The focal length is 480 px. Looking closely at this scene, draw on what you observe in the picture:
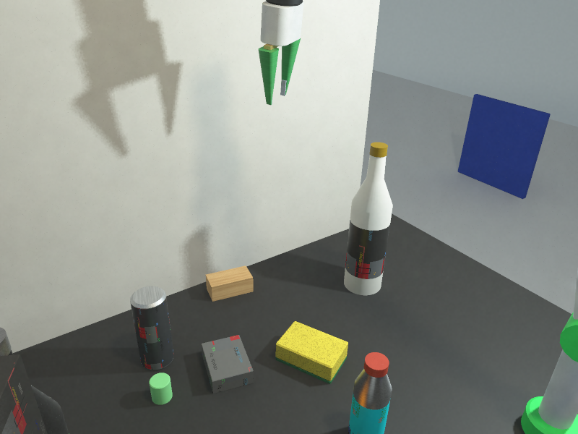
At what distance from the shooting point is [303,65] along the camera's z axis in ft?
3.481

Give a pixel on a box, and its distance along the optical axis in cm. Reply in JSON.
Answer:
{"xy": [227, 364], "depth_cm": 75.2}

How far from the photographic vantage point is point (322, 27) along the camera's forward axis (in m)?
1.049

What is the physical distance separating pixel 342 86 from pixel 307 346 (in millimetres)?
654

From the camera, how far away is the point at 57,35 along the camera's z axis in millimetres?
762

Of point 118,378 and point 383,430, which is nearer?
point 383,430

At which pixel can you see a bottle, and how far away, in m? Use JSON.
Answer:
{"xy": [371, 396], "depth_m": 0.602}

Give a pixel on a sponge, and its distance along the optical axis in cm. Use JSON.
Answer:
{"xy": [311, 351], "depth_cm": 76.5}

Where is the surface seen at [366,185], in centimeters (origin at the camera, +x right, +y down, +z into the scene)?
(14.0, -5.7, 86.4)

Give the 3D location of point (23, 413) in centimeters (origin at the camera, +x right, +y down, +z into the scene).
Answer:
(-20.7, 15.3, 37.3)

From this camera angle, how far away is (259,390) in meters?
0.742

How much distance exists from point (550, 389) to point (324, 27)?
31.98 inches

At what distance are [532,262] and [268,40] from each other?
7.255 feet

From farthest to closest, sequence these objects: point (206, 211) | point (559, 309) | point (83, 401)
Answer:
point (206, 211), point (559, 309), point (83, 401)

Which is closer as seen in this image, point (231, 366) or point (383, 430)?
point (383, 430)

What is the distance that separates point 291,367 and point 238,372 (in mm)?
95

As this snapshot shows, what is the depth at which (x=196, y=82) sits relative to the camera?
3.054 feet

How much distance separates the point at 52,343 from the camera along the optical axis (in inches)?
32.27

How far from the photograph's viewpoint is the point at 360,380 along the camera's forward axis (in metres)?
0.613

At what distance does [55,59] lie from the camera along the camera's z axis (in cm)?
77.4
